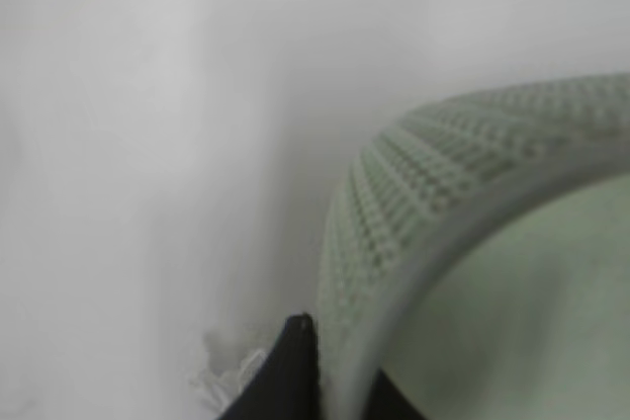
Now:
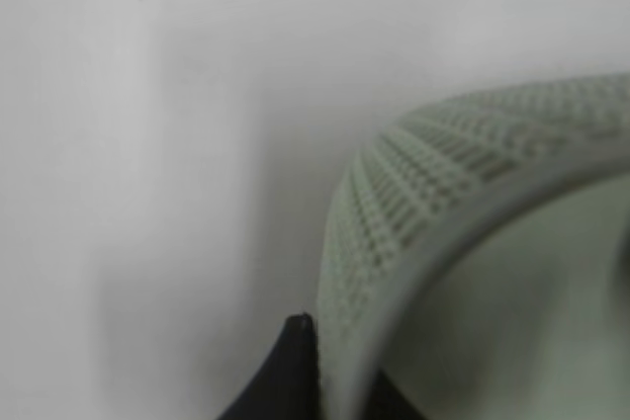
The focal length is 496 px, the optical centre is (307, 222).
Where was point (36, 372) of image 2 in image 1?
[106, 248]
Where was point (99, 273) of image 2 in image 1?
[156, 164]
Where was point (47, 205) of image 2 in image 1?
[114, 105]
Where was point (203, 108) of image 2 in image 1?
[238, 21]
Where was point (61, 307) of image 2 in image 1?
[126, 192]
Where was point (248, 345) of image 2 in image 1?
[276, 227]
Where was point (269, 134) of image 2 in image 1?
[292, 43]
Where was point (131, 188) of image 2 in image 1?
[181, 91]
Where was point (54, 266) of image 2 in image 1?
[120, 157]
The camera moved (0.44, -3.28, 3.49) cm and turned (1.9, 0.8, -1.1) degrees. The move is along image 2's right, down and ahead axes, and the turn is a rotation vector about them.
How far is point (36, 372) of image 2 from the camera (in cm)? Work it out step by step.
Match in image 1: (106, 248)
Lens distortion: small
Corrected for the turn = (106, 248) rotated by (-1.9, -0.8, 1.1) degrees = (97, 261)
Parallax in y = 261 − 372 = -111 px
Pixels from centre = 261 − 222 = 39 px
Depth = (focal length × move down − pixels from centre × move ahead) ÷ parallax = (496 × (-3.28) − 39 × 3.49) ÷ (-111) = (-1626.88 − 136.11) ÷ (-111) = -1762.99 ÷ (-111) = 15.9 cm
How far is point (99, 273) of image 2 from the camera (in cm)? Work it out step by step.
Match in image 1: (156, 164)
Lens distortion: small
Corrected for the turn = (156, 164) rotated by (-1.9, -0.8, 1.1) degrees = (150, 177)
Parallax in y = 177 − 273 = -96 px
Pixels from centre = 177 − 222 = -45 px
Depth = (focal length × move down − pixels from centre × move ahead) ÷ parallax = (496 × (-3.28) − (-45) × 3.49) ÷ (-96) = (-1626.88 − (-157.05)) ÷ (-96) = -1469.83 ÷ (-96) = 15.3 cm
